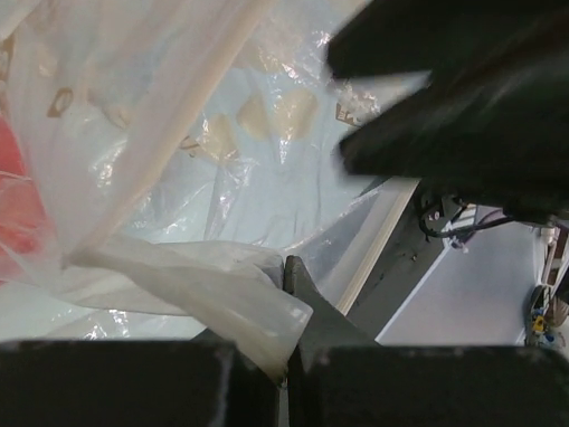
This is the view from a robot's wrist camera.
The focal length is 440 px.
> Need to know the nearer one: the point at [430, 326] or the point at [18, 278].
point at [18, 278]
> How far off is the point at [485, 86] from whoever took this picture in inches? Leave out the unit.
3.3
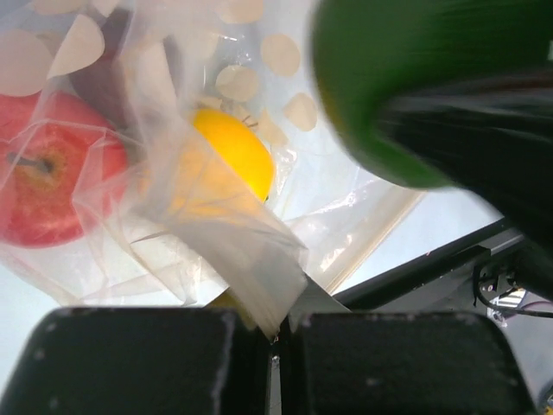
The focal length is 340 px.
> Need to know the nearer one: the point at [336, 296] or the point at [22, 69].
point at [22, 69]
> How far off is the point at [76, 186] from whoever took this picture in inches? Leave out the unit.
7.8
